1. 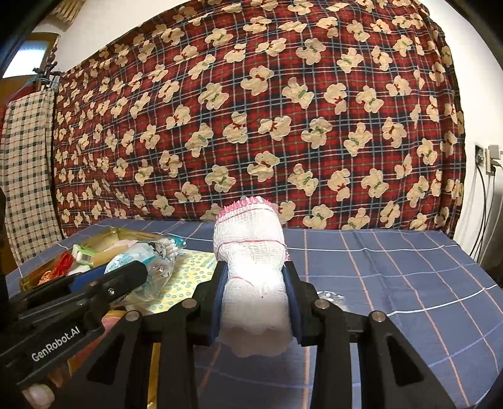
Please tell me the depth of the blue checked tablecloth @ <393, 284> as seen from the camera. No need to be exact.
23 centimetres
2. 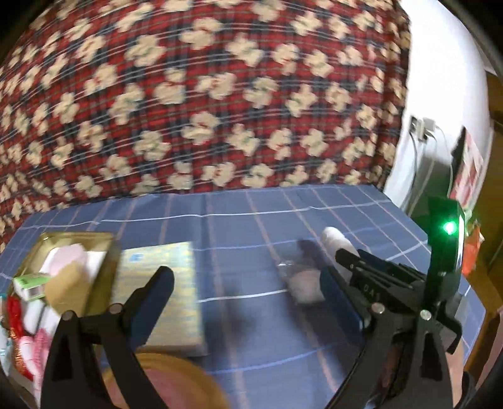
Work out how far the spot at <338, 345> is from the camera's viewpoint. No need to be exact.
17 centimetres
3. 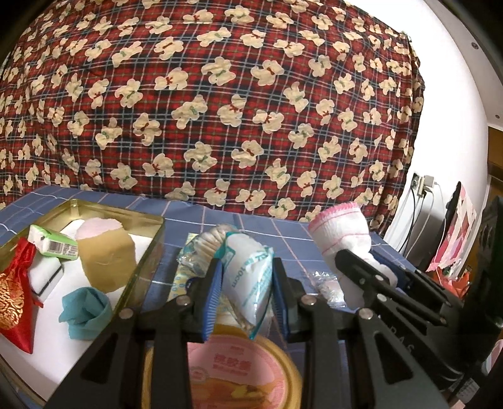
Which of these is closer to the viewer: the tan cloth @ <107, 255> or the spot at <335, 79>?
the tan cloth @ <107, 255>
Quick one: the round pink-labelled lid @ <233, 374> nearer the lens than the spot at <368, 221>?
yep
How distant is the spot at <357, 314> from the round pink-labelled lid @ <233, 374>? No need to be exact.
8 centimetres
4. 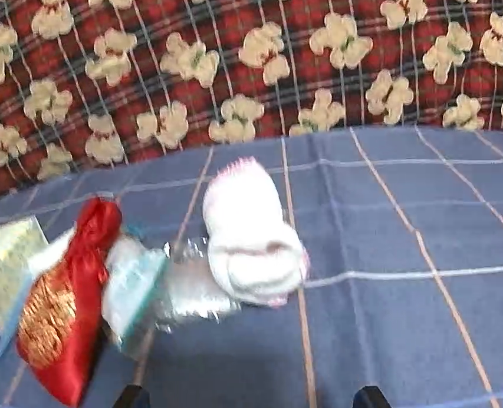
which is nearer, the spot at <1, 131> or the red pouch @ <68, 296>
the red pouch @ <68, 296>
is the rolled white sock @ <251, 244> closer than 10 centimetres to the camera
nope
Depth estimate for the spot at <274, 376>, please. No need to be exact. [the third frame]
9 centimetres
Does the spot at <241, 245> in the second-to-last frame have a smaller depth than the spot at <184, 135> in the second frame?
yep
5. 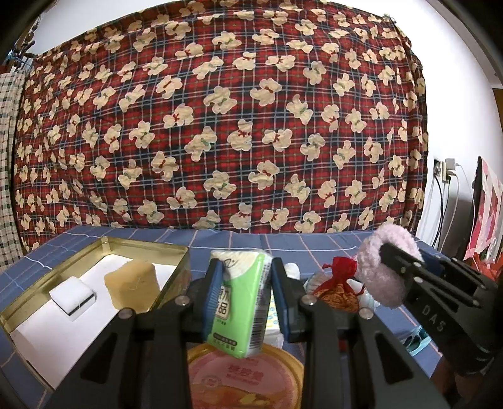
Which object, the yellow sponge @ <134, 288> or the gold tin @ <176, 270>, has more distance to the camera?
the gold tin
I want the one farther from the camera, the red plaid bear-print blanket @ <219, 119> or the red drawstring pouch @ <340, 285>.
the red plaid bear-print blanket
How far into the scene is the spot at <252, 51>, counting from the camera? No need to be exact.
36 centimetres
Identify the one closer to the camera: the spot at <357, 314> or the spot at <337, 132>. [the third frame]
the spot at <357, 314>
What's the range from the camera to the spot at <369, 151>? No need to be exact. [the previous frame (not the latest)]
39 centimetres
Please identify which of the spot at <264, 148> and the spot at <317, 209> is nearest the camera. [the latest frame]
the spot at <264, 148>
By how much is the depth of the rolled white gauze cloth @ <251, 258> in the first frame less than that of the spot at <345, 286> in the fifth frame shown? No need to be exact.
8 centimetres
